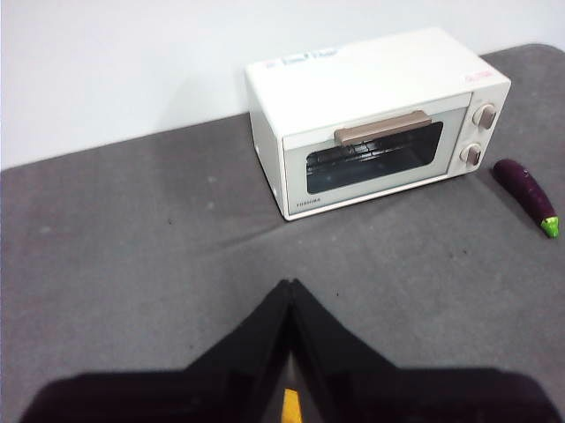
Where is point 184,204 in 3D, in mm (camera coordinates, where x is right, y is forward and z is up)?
(-190, 731, 13)

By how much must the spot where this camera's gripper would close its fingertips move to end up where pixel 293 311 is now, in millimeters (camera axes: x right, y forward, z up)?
(0, -16, 3)

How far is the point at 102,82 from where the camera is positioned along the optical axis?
77.2 centimetres

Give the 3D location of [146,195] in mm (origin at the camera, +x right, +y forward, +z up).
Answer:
(-268, 751, 32)

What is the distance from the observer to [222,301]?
0.593 metres

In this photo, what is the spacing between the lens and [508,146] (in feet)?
2.578

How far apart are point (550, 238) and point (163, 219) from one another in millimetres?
637

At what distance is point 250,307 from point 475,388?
0.549 meters

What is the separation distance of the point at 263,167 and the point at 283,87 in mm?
180

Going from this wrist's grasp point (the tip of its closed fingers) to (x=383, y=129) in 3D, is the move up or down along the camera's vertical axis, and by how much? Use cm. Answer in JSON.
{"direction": "up", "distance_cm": 14.1}

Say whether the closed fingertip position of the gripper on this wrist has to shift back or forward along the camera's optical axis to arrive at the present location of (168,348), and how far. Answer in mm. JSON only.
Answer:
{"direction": "forward", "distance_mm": 426}

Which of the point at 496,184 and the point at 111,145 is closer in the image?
the point at 496,184

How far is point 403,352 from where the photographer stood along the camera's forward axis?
1.736 ft

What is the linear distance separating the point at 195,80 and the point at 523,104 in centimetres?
70.4

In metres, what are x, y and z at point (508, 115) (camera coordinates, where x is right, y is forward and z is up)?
(0.464, 0.854, 0.207)

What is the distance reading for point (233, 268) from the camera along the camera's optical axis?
632 millimetres

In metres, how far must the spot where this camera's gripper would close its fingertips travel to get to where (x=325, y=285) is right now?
0.489

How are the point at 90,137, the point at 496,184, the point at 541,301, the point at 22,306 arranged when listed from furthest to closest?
1. the point at 90,137
2. the point at 496,184
3. the point at 22,306
4. the point at 541,301

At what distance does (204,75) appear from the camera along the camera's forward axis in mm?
826

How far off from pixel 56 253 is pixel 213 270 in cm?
27.1

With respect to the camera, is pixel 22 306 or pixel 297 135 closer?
pixel 297 135

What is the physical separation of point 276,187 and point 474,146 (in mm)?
327

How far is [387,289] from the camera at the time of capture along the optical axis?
1.940 ft

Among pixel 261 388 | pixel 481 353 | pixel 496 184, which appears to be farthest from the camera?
pixel 496 184

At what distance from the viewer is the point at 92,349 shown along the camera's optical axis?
55.3 centimetres

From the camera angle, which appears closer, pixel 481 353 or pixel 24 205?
pixel 481 353

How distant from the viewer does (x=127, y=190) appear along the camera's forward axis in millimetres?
761
